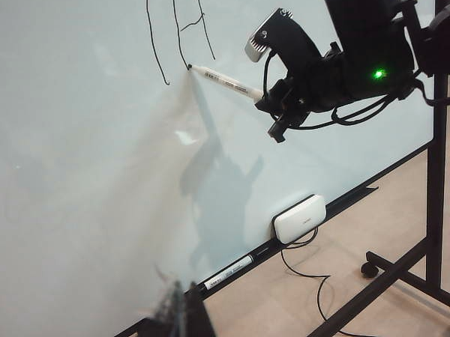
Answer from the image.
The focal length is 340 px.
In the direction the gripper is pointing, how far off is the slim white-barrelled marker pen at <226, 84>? 44.3 centimeters.
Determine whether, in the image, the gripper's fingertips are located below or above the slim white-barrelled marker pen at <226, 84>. Below.
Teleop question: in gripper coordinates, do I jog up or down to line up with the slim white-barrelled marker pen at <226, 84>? Down.
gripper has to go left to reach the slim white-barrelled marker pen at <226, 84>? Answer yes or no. No.
